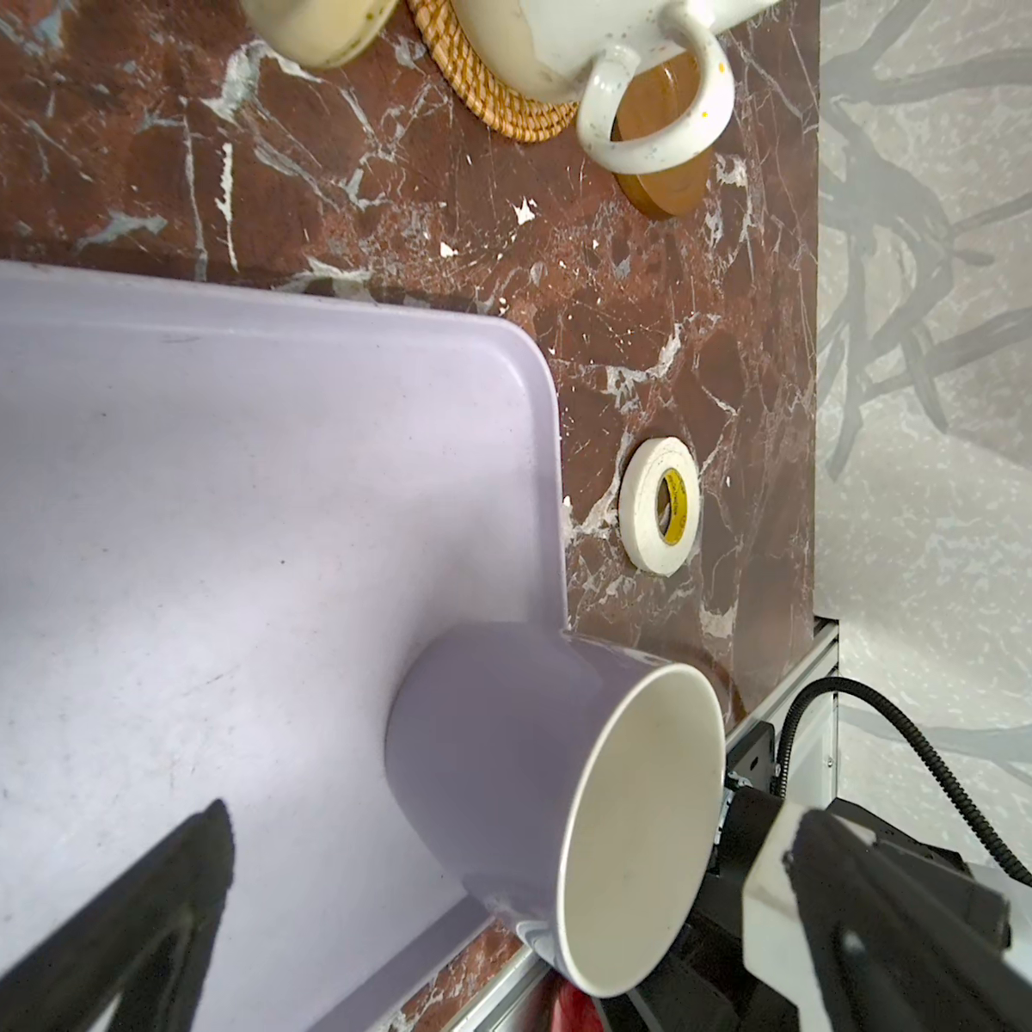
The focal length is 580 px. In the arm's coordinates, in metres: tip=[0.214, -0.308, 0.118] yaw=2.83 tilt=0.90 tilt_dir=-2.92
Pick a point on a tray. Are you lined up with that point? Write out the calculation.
Tray: at (95, 525)
Going straight down, the gripper lands at: (228, 690)
Gap right in the image ≈ -0.030 m
Gap up in the image ≈ 0.046 m
Image right, in the arm's axes = (cos(yaw), sin(yaw)) = (cos(2.83), sin(2.83)) = (-0.952, 0.307)
Image up, in the arm's axes = (-sin(yaw), cos(yaw)) = (-0.307, -0.952)
Move = gap right × image right + gap up × image up = -0.030 × (-0.952, 0.307) + 0.046 × (-0.307, -0.952) = (0.014, -0.053) m
New position = tip + move = (0.214, -0.308) + (0.014, -0.053) = (0.228, -0.361) m
Length of the move = √(0.014² + (-0.053)²) = 0.055 m
Lined up (within 0.02 m)? 0.055 ≥ 0.02, so no
